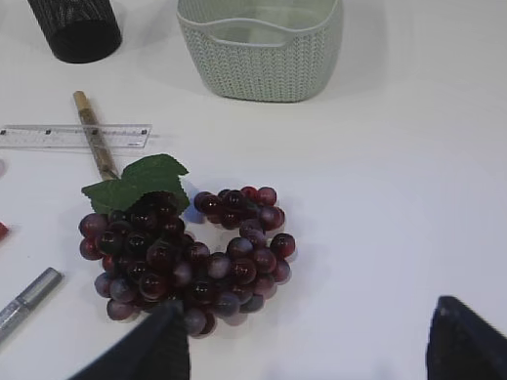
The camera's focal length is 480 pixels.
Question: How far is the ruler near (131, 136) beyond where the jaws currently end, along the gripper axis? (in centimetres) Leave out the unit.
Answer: 35.8

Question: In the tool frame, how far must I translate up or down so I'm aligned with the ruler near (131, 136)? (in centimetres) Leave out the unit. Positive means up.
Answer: -5.4

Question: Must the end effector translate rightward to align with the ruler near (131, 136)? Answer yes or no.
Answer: no

